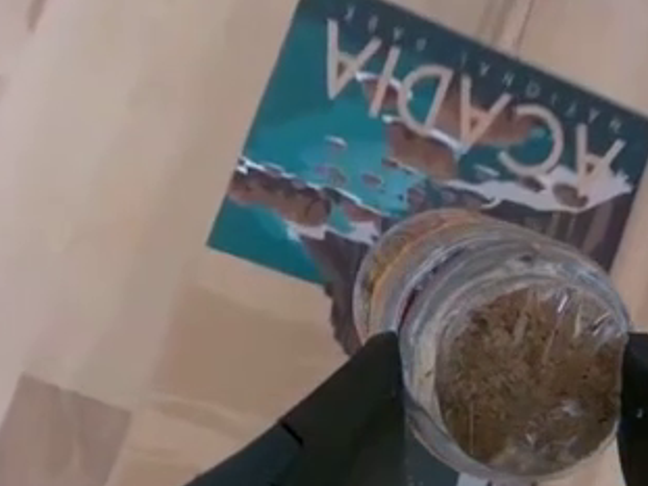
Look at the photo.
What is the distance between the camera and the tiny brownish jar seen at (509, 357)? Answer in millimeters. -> 98 mm.
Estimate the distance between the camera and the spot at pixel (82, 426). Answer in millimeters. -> 275 mm.
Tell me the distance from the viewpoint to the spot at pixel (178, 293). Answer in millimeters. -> 271 mm.
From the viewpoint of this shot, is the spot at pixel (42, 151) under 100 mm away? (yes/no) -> No.
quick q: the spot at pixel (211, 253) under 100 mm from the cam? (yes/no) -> No.
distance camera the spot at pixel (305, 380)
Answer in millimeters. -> 264 mm.
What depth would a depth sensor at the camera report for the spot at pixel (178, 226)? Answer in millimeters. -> 275 mm.
